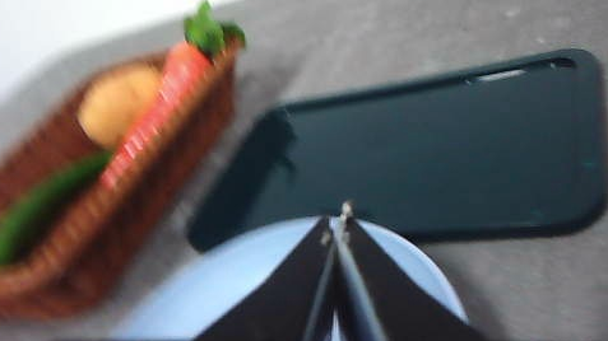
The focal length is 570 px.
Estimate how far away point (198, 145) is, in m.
0.463
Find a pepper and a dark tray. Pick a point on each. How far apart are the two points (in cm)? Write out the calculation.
Pepper: at (35, 210), depth ~ 44.3 cm
Dark tray: at (428, 148), depth ~ 36.3 cm
Offset across the image ~ 29.4 cm
Depth offset = 44.3 - 36.3 = 8.0 cm
Total distance = sqrt(offset across the image**2 + depth offset**2) = sqrt(29.4**2 + 8.0**2) = 30.5 cm
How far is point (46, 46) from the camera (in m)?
1.041
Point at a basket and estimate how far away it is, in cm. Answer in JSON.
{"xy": [60, 289], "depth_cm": 33.5}
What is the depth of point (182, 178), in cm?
44.9
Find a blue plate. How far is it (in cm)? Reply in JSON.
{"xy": [213, 294], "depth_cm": 32.5}
